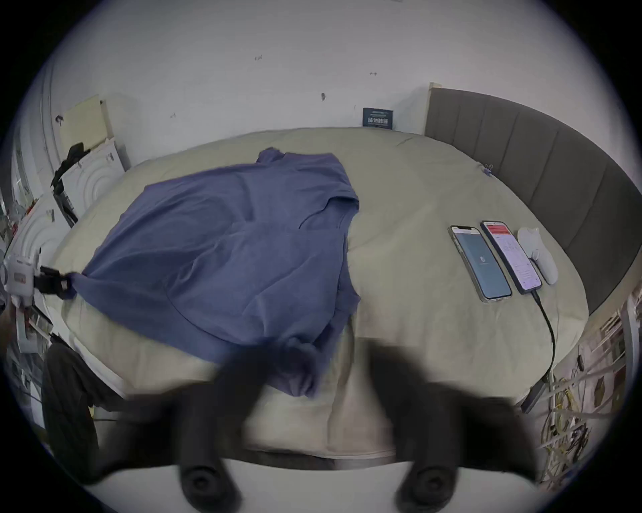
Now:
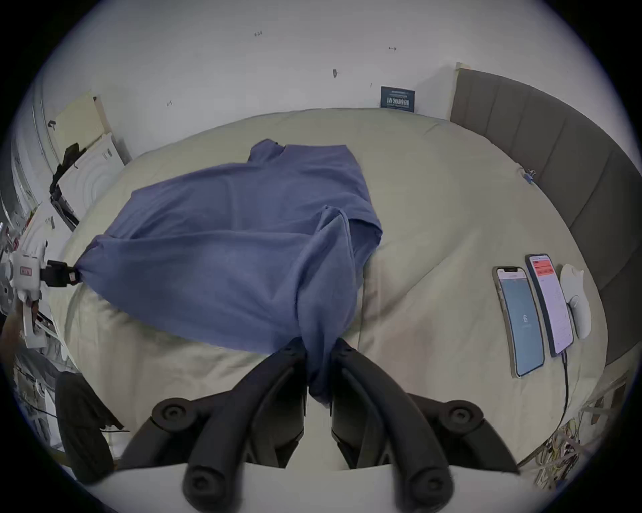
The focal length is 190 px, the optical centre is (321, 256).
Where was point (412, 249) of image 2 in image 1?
[382, 214]
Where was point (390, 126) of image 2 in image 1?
[369, 140]
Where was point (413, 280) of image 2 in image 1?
[383, 230]
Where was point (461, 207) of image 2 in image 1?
[421, 191]
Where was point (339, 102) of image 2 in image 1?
[327, 121]
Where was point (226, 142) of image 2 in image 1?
[230, 151]
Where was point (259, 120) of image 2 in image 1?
[257, 136]
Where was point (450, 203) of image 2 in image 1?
[412, 189]
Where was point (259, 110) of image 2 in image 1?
[256, 127]
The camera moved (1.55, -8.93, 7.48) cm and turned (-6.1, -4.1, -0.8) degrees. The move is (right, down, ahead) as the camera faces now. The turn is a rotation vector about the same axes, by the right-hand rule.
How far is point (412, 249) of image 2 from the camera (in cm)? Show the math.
In image 1: (382, 214)
Lens distortion: too large to triangulate
Depth ≈ 20.3 cm
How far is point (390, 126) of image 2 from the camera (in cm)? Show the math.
In image 1: (369, 140)
Lens distortion: too large to triangulate
Depth ≈ 46.6 cm
